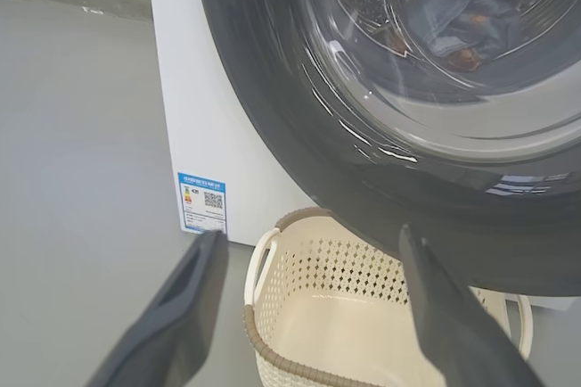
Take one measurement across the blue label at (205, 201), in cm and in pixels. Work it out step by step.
True span ≈ 6.7 cm
Edge pixels: (179, 202), (226, 201)
Apparent span = sqrt((226 - 179)^2 + (202 - 201)^2) = 47 px
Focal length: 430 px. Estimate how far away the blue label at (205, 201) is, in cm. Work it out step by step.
Depth = focal length * true span / apparent span = 430 * 6.7 / 47 = 61.3 cm
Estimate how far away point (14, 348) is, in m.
0.483
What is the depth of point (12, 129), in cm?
76.9
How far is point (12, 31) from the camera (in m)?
1.028
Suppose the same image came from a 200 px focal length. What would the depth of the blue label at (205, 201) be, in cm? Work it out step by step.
Depth = focal length * true span / apparent span = 200 * 6.7 / 47 = 28.5 cm
